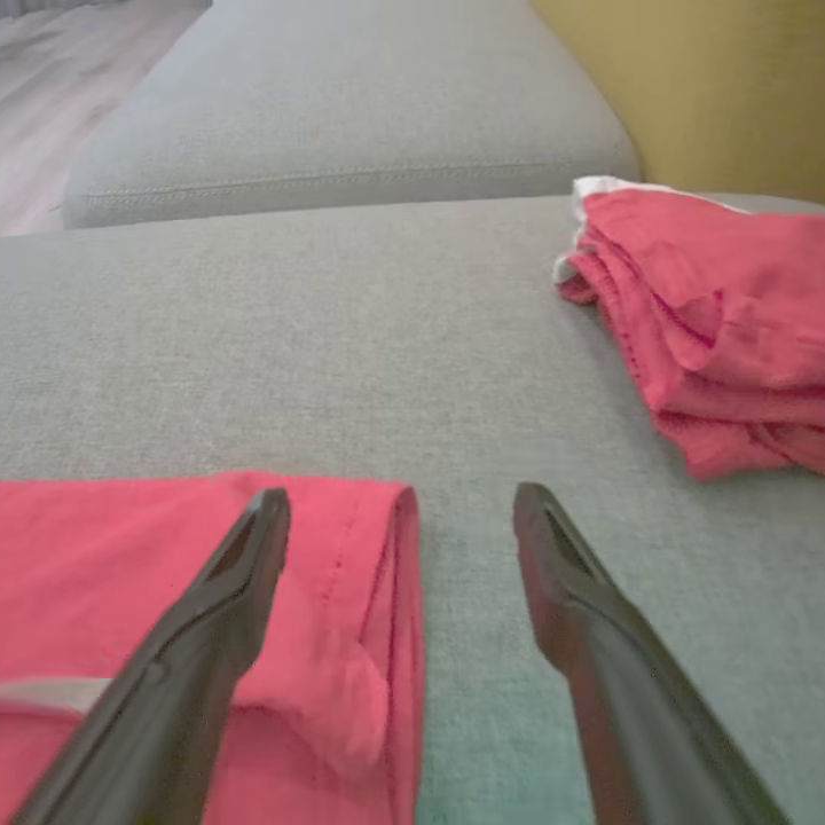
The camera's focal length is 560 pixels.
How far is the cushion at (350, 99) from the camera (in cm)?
57.3
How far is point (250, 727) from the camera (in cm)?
14.1
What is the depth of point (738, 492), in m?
0.192
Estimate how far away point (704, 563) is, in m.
0.176
